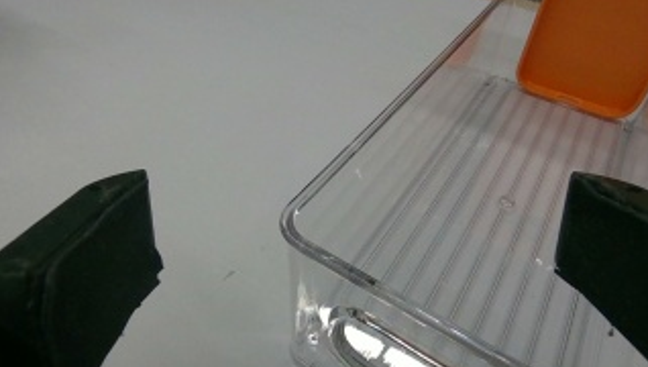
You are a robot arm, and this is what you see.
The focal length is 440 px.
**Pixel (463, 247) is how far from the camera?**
0.208 metres

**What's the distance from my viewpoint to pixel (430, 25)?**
0.380 metres

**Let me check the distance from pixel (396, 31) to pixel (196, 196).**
0.235 metres

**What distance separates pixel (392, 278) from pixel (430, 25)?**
0.266 metres

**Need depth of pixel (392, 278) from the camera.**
0.193 metres

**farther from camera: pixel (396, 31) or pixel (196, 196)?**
pixel (396, 31)

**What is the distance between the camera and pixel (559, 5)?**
0.266 metres

